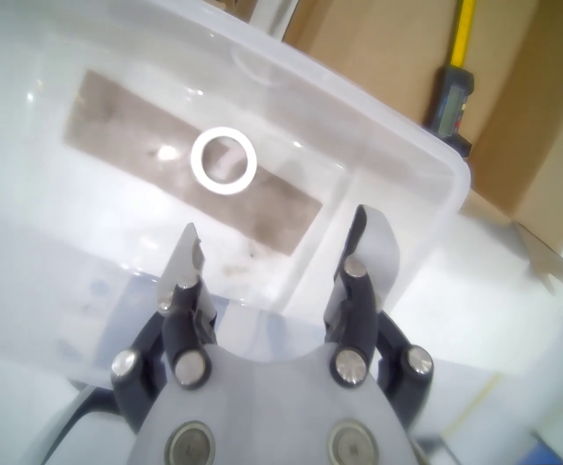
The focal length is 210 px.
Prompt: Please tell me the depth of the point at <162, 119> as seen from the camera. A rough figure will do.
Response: About 16 cm.

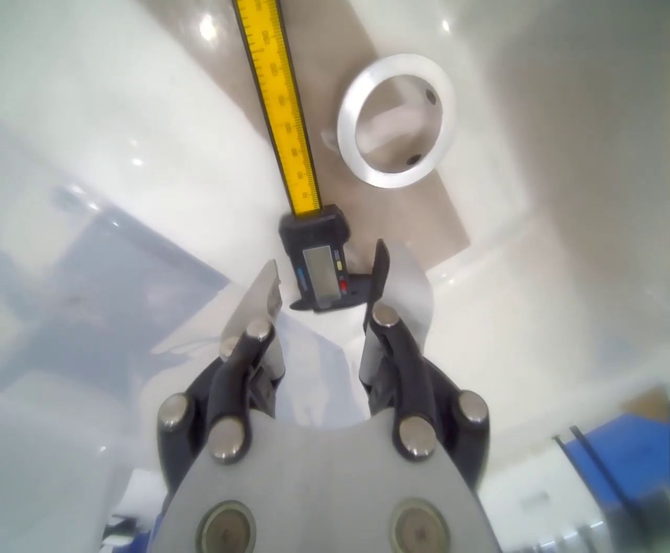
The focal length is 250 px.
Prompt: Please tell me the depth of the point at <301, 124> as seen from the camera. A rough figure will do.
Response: About 10 cm.

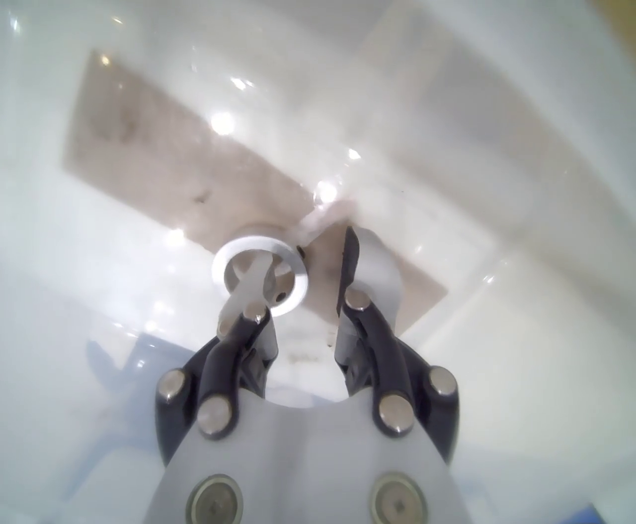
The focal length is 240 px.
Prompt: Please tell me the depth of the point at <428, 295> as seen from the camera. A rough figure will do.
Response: About 14 cm.

